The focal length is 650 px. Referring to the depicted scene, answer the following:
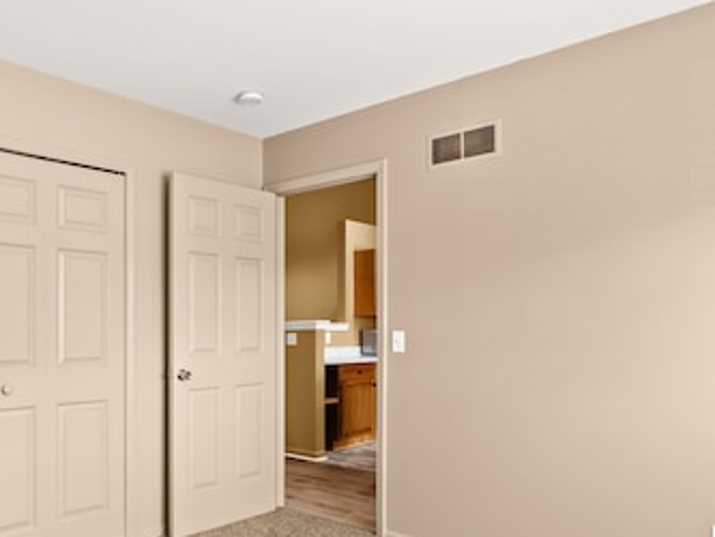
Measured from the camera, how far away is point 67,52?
3057 mm

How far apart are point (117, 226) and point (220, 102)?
0.94 metres

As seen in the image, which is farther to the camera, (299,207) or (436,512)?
(299,207)

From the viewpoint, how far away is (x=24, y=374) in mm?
3017

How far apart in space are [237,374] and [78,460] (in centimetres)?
112

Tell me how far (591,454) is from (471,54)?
1.95 m

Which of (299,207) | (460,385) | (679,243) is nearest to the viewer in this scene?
(679,243)

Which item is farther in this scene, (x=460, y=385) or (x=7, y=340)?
(x=460, y=385)

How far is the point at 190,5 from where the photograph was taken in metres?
2.72

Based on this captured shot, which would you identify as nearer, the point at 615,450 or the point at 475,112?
the point at 615,450

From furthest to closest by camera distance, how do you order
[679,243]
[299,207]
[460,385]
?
[299,207]
[460,385]
[679,243]

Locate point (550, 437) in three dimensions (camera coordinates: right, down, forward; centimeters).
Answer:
(90, 81, 320)

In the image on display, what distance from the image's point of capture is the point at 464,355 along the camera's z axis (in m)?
3.50

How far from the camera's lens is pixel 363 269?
706 centimetres

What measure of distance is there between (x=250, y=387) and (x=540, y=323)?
182cm

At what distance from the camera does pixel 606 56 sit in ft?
10.6

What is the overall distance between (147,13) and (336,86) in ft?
3.90

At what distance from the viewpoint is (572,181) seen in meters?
3.25

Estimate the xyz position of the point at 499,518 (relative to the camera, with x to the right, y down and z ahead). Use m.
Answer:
(0.70, 1.26, 3.31)

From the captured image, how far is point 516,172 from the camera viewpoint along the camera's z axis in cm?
342

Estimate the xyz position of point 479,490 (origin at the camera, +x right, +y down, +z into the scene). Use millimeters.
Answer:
(614, 1149, 3383)

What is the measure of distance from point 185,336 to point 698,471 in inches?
102

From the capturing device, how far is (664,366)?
2.94 meters
